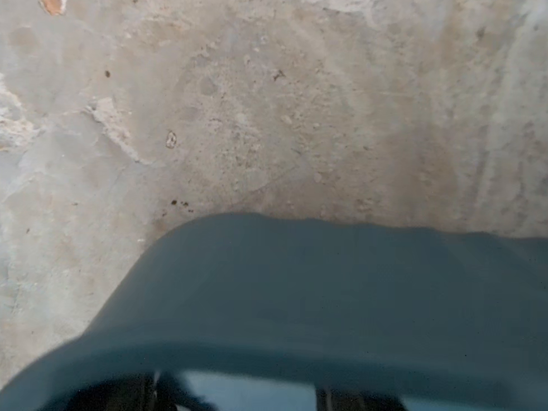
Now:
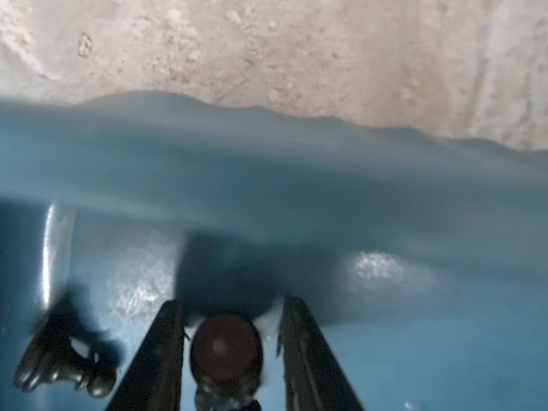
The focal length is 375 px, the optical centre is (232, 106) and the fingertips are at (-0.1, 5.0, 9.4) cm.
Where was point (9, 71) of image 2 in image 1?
[112, 158]
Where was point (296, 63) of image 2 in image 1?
[335, 153]
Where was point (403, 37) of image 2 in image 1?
[419, 134]
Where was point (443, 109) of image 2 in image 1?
[453, 188]
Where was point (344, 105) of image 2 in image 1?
[373, 185]
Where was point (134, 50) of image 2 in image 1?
[209, 143]
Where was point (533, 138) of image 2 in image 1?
[527, 211]
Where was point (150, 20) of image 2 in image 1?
[222, 122]
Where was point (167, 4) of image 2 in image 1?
[235, 109]
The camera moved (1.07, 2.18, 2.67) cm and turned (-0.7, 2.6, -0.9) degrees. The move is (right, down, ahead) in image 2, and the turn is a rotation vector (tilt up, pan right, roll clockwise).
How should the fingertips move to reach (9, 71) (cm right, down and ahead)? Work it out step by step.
Same point in image 1: (112, 158)
Lens distortion: small
With the camera's turn undone = (112, 158) rotated by (0.7, -2.6, 0.9) degrees = (92, 152)
Parallax in x = 92 - 9 = 83 px
Pixels from centre = 92 - 232 = -140 px
Depth = (focal length · move right - pixels from centre · move ahead) / parallax = (375 · 1.07 - (-140) · 2.67) / 83 = (401.25 - (-373.8)) / 83 = 775.05 / 83 = 9.3 cm
Right of the camera = (x - centre x) · depth / focal length = (9 - 232) · 9.3 / 375 = -5.5 cm
Down from the camera = (y - centre y) · depth / focal length = (71 - 106) · 9.3 / 375 = -0.9 cm
Offset = (right, down, depth) - fingertips = (-5.5, -0.9, 9.3) - (-0.1, 5.0, 9.4) = (-5.4, -5.9, -0.1) cm
Between the fingers? no
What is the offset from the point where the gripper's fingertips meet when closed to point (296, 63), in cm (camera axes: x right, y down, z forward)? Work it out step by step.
Same point in image 1: (335, 153)
Lens distortion: small
With the camera's turn undone = (335, 153) rotated by (0.7, -2.6, 0.9) degrees = (316, 149)
Parallax in y = 149 - 63 = 86 px
Pixels from centre = 149 - 106 = 43 px
Depth = (focal length · move down - pixels from centre · move ahead) / parallax = (375 · 2.18 - 43 · 2.67) / 86 = (817.5 - 114.81) / 86 = 702.69 / 86 = 8.2 cm
Right of the camera = (x - centre x) · depth / focal length = (296 - 232) · 8.2 / 375 = 1.4 cm
Down from the camera = (y - centre y) · depth / focal length = (63 - 106) · 8.2 / 375 = -0.9 cm
Offset = (right, down, depth) - fingertips = (1.4, -0.9, 8.2) - (-0.1, 5.0, 9.4) = (1.5, -5.9, -1.2) cm
Between the fingers? no
